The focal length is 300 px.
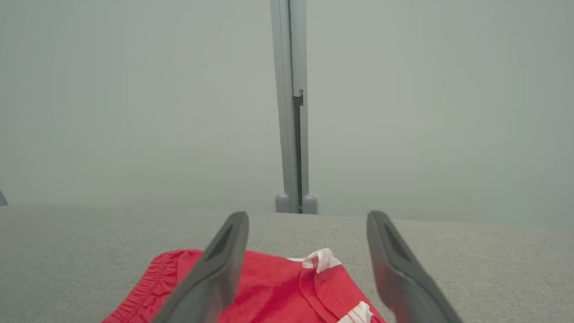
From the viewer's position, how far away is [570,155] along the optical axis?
0.600 m

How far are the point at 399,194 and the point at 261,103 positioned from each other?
39.9cm

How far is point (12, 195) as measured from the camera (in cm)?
97.4

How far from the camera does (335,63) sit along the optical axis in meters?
0.642

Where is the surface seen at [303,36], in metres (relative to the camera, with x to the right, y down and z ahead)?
(0.034, -0.256, 0.638)

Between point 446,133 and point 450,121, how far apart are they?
0.027 meters

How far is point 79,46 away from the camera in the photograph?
74.1 centimetres

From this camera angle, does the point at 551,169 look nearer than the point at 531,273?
No

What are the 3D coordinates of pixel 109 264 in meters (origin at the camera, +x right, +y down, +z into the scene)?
(-0.206, 0.120, 0.340)

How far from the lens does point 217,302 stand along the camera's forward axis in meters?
0.076

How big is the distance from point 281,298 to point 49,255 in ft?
1.030

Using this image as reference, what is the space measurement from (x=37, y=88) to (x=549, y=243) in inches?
44.30

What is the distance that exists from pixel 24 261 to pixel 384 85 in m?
0.658

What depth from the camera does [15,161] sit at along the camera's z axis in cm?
91.4

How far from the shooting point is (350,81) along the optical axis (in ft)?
2.123

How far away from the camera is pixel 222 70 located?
2.288 ft

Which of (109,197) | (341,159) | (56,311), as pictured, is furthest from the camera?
(109,197)

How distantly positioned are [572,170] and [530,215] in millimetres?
132

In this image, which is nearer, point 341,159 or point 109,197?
point 341,159

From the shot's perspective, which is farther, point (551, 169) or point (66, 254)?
point (551, 169)

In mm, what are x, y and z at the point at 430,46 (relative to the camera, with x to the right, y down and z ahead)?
(284, -226, 593)

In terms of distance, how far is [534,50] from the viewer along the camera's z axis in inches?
21.81

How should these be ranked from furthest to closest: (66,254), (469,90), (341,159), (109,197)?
(109,197) > (341,159) > (469,90) > (66,254)
